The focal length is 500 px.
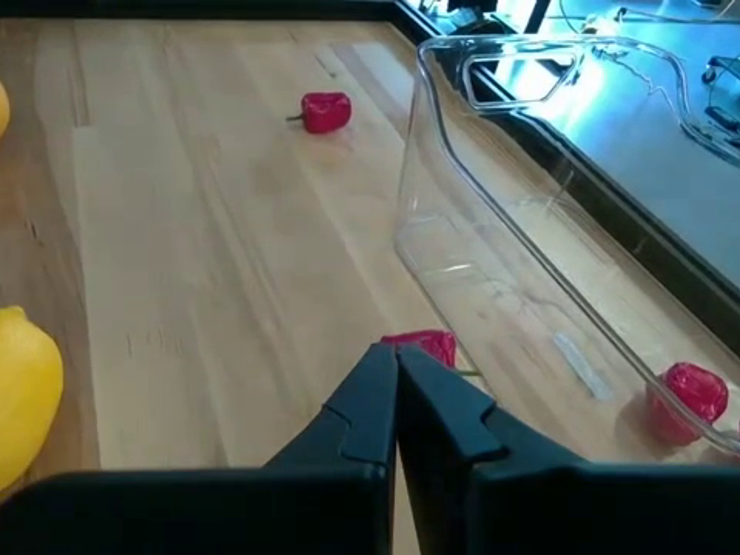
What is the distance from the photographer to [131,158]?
1.007 ft

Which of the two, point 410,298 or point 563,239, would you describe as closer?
point 410,298

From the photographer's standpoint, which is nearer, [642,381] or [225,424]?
[225,424]

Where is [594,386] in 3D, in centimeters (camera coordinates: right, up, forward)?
(11.1, -5.4, 25.1)

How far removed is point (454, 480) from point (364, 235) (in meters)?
0.238

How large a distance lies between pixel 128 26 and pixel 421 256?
1.130ft

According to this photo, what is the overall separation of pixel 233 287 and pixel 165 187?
8.9 cm

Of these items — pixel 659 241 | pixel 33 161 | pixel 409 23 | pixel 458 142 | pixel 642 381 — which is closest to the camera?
pixel 642 381

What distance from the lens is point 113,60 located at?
15.14 inches

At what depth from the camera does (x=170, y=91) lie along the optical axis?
368 mm

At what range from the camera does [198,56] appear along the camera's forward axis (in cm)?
41.4

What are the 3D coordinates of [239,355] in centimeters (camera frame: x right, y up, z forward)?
(-5.9, -3.5, 22.5)

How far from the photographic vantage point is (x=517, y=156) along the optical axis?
39.4 cm

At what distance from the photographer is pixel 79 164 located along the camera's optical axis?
0.966 ft

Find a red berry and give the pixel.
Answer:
[441, 347]

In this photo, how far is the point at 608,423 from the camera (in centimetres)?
23.7

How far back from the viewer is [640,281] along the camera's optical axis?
0.314 m

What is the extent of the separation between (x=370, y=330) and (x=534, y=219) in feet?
0.512
